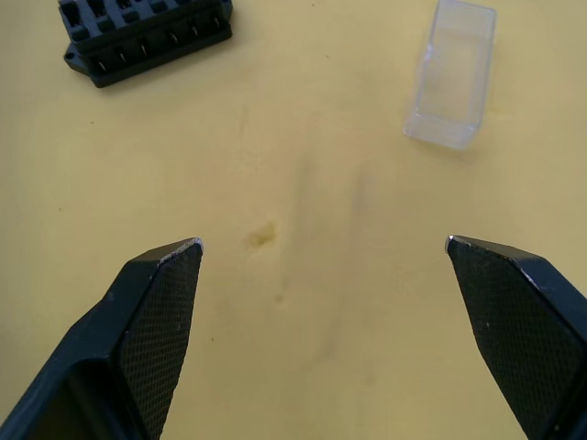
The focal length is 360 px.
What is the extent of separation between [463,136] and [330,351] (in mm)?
138

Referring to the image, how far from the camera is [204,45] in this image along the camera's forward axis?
227 mm

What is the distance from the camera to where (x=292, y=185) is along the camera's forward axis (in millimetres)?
194

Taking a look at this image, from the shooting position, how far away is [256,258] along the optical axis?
0.581 feet

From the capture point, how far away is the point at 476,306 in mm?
89

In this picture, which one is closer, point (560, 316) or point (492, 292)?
point (560, 316)

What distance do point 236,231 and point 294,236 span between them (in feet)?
0.098

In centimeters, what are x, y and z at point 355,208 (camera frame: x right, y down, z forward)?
(3.4, -0.6, 18.8)

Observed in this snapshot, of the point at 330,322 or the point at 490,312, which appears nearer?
the point at 490,312

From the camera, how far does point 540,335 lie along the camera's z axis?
0.065m

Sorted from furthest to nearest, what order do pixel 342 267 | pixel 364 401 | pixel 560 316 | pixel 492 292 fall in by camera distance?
pixel 342 267 → pixel 364 401 → pixel 492 292 → pixel 560 316

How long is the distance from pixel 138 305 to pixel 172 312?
0.016 m

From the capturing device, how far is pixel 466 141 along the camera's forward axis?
0.657 ft

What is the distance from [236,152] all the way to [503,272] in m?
0.155

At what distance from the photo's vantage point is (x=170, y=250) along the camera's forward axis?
0.083 metres

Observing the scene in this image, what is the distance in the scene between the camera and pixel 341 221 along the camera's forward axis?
0.608 feet

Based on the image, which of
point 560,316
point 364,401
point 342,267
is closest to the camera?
point 560,316

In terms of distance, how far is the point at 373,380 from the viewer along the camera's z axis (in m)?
0.145

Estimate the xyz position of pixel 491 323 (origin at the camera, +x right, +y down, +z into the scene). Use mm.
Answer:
(46, 24, 82)

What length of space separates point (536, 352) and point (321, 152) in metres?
0.153

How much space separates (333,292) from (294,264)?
23mm

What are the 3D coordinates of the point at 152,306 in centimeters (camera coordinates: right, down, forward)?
(-2.6, 1.6, 6.7)
